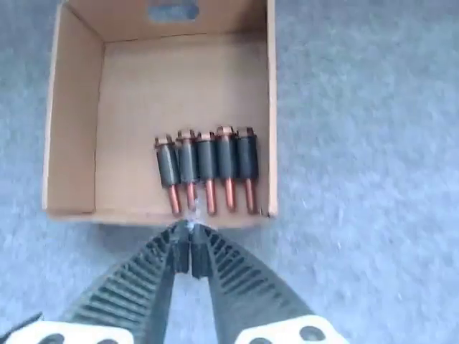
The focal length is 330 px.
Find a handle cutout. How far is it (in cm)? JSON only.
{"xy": [172, 11], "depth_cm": 31.0}
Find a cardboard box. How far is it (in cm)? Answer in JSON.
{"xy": [72, 128], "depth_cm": 29.1}
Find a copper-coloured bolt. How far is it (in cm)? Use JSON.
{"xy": [230, 194], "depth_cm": 29.6}
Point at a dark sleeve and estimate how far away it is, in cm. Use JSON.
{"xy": [226, 158], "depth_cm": 29.2}
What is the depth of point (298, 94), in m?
0.31
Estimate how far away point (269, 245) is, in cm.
29.3
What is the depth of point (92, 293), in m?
0.09
